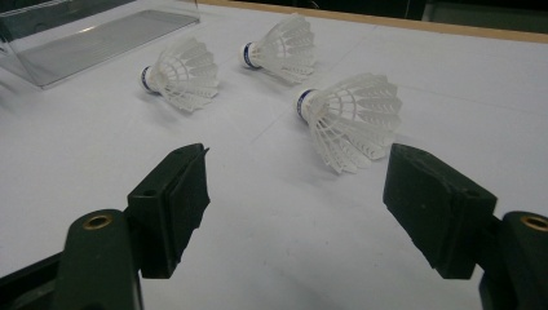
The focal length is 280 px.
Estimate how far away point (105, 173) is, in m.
0.20
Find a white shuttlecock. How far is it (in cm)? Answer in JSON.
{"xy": [281, 53], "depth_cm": 27.9}
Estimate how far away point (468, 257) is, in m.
0.06
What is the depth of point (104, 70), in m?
0.34
